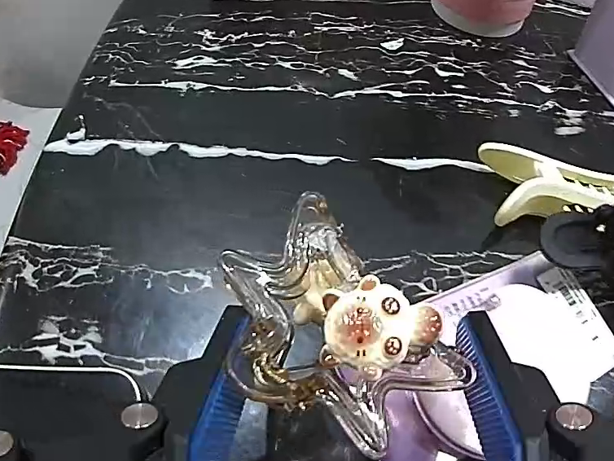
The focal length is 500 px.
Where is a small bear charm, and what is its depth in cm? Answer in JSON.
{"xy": [369, 328], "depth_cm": 9.0}
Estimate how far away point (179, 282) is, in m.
0.170
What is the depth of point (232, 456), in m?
0.135
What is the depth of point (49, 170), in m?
0.194
